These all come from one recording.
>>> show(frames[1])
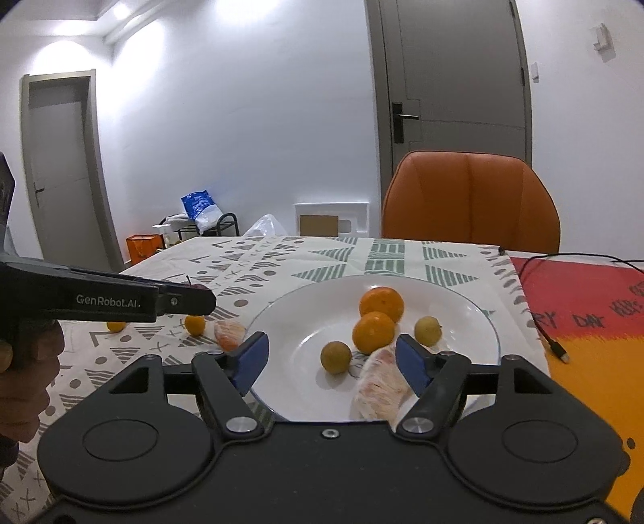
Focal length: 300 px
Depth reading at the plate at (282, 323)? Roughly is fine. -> 0.3m
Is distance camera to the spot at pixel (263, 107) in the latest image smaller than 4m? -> yes
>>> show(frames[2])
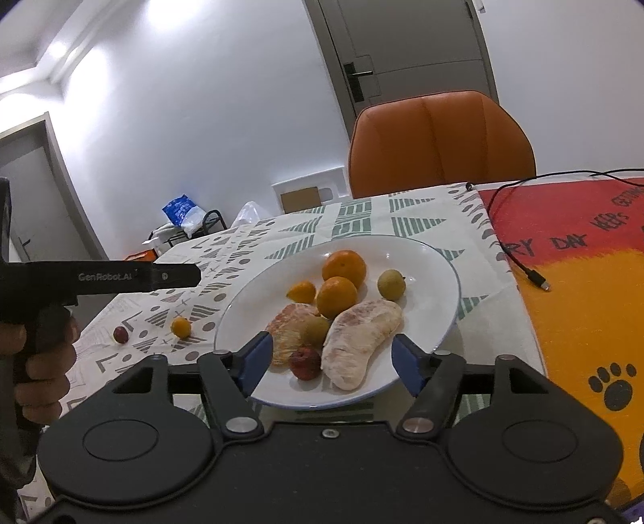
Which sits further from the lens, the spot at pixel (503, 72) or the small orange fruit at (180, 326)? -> the spot at pixel (503, 72)
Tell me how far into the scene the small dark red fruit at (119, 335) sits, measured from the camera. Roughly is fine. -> 0.3m
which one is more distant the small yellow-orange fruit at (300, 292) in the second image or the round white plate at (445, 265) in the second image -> the small yellow-orange fruit
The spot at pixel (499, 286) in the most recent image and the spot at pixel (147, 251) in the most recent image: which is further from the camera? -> the spot at pixel (147, 251) in the most recent image
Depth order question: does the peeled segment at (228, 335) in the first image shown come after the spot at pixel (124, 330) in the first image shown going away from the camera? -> no
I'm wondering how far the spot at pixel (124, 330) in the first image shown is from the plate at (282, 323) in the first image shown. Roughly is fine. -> 0.2m
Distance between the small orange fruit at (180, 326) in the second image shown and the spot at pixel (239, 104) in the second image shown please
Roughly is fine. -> 1.7m
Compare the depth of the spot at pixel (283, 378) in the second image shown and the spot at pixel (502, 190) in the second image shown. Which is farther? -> the spot at pixel (502, 190) in the second image shown
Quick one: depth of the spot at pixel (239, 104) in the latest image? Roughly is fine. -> 1.6m
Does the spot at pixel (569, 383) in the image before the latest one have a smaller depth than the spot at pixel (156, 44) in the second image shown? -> yes
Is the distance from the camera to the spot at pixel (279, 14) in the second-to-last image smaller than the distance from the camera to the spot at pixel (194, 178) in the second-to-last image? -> yes
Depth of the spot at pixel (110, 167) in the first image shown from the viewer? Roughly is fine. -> 2.1m
